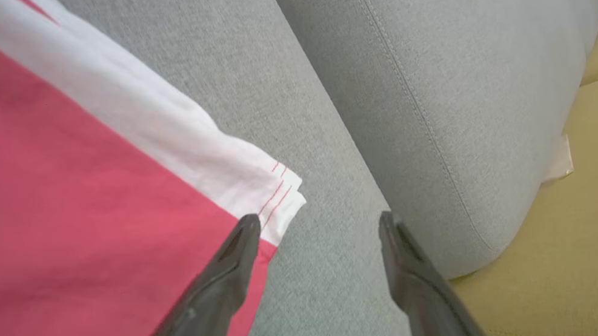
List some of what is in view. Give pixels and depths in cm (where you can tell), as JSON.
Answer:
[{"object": "grey cushion", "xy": [441, 76], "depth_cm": 36.3}, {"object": "garment", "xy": [46, 198]}]

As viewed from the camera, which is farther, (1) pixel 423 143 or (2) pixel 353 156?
(1) pixel 423 143

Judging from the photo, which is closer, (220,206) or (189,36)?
(220,206)

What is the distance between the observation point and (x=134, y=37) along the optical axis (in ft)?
0.47

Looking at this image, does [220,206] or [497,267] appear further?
[497,267]

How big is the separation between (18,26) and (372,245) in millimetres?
204

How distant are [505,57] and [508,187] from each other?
0.21m

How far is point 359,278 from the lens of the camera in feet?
0.60

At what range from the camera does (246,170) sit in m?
0.15

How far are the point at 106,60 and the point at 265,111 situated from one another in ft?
0.25

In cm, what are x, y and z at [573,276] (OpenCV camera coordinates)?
(35.0, 13.7, 34.1)

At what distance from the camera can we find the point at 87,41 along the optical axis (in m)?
0.13

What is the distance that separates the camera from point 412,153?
368 millimetres

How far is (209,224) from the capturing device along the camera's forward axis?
0.443ft

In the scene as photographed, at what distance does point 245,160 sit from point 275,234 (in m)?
0.04

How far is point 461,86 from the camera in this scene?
0.38m

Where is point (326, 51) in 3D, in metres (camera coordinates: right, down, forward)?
(0.034, -0.139, 0.372)

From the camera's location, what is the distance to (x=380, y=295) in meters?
0.19
